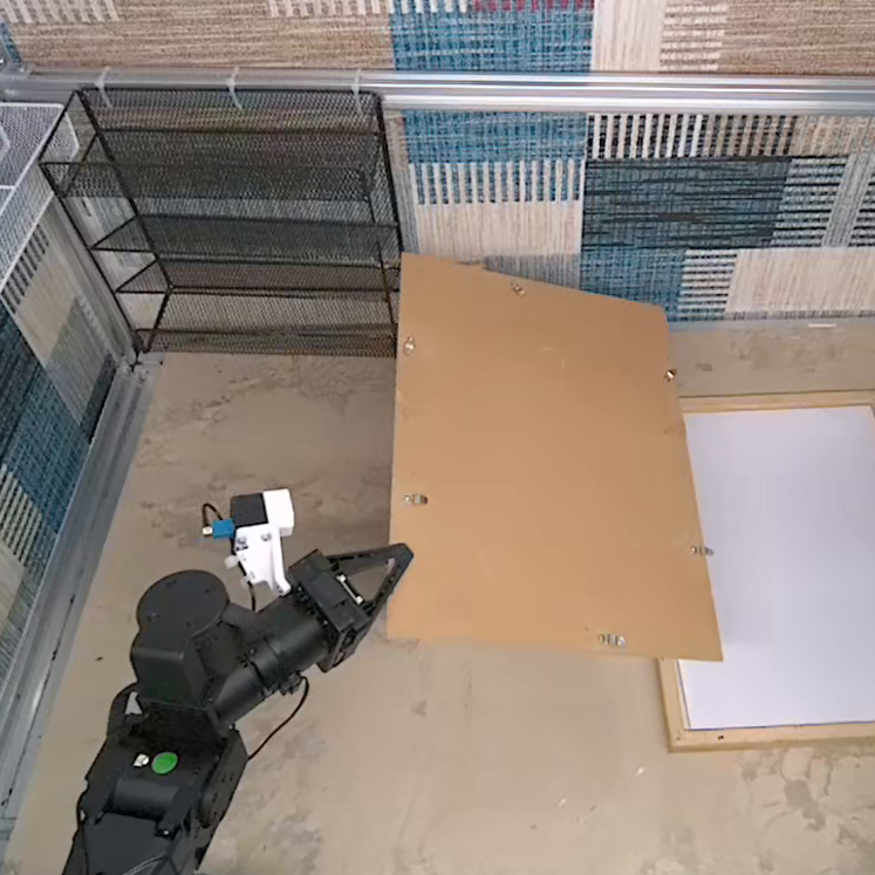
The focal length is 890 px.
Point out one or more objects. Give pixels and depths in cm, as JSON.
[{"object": "black wire mesh shelf", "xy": [183, 190], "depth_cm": 108.3}]
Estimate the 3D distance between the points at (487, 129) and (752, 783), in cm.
76.1
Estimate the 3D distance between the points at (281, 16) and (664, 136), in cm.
44.8
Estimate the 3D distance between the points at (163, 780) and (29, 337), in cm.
67.1
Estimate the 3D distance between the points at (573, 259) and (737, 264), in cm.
22.5
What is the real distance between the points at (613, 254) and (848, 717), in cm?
63.4
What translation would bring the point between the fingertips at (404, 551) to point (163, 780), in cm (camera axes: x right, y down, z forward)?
-12.8, 11.7, -18.0
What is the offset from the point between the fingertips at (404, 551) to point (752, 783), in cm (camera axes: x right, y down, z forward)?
31.9, 24.0, 11.5
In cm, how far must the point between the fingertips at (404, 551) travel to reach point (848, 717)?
48.1
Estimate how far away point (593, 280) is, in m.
1.22
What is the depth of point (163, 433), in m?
1.14
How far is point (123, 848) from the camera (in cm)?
52.4
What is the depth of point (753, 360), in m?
1.20
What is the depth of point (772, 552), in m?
1.00
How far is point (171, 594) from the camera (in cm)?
58.1
